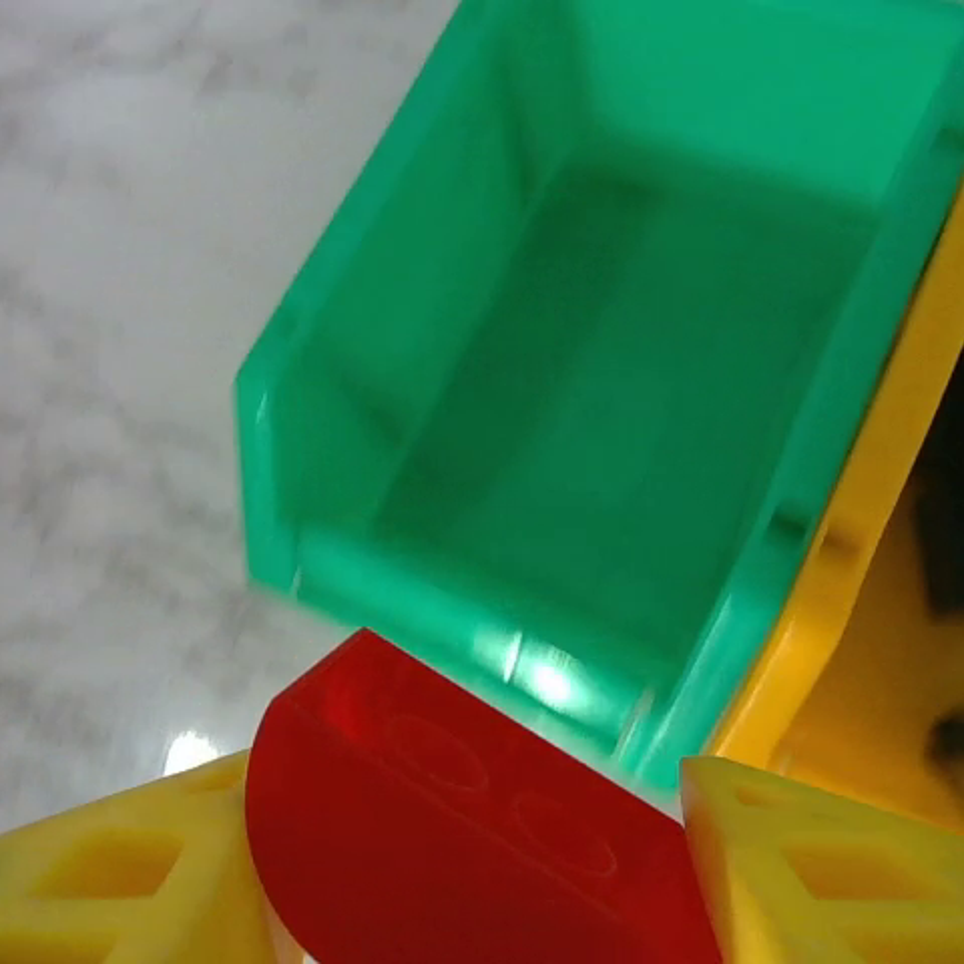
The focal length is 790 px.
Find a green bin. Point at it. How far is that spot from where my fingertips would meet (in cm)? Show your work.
Where the fingertips would meet: at (494, 793), depth: about 9.3 cm
Green bin: at (555, 390), depth: about 23.8 cm
Forward = object depth - fingertip depth = 23.8 - 9.3 = 14.5 cm
Right of the fingertips: about 1.9 cm
Down from the fingertips: about -6.6 cm
Total distance = sqrt(forward^2 + right^2 + down^2) = sqrt(14.5^2 + 1.9^2 + (-6.6)^2) = 16.0 cm
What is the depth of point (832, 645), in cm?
13.7
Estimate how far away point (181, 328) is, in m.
0.271
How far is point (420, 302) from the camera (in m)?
0.210
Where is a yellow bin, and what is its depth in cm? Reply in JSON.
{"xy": [848, 687], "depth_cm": 20.0}
